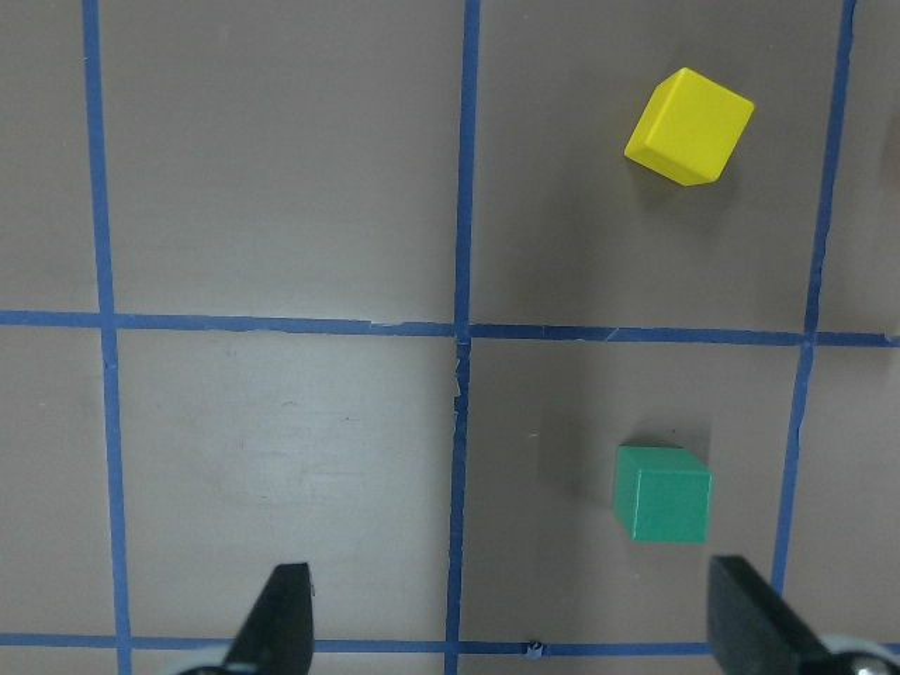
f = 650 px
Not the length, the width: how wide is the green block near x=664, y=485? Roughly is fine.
Approximately 6cm.
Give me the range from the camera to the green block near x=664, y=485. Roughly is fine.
42cm, roughly.
